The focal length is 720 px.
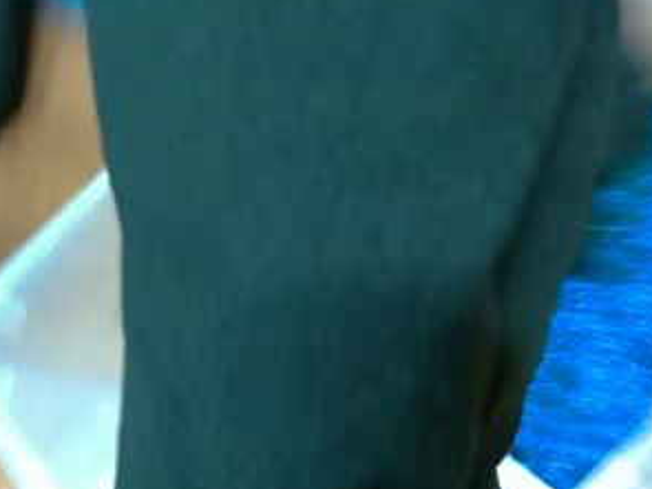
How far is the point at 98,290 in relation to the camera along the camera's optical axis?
1.421 feet

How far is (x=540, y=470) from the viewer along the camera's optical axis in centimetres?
32.7

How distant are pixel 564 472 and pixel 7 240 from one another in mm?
376

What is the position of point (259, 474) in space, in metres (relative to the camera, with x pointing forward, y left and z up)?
(0.075, 0.007, -0.024)

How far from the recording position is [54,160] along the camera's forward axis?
0.496 meters

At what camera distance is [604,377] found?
316 millimetres

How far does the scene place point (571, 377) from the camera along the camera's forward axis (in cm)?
32.0

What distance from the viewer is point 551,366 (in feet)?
1.061

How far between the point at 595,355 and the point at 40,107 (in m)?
0.409

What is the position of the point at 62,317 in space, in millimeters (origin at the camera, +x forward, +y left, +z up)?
(433, 161, -45)

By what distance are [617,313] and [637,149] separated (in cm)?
8.5

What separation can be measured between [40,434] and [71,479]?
0.034 metres

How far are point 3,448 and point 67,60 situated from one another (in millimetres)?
278

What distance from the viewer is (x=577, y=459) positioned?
0.317m

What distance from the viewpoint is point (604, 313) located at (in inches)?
12.64

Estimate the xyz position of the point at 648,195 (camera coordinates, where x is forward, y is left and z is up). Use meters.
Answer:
(0.331, -0.147, 0.022)

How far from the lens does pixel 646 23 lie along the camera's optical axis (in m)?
0.389
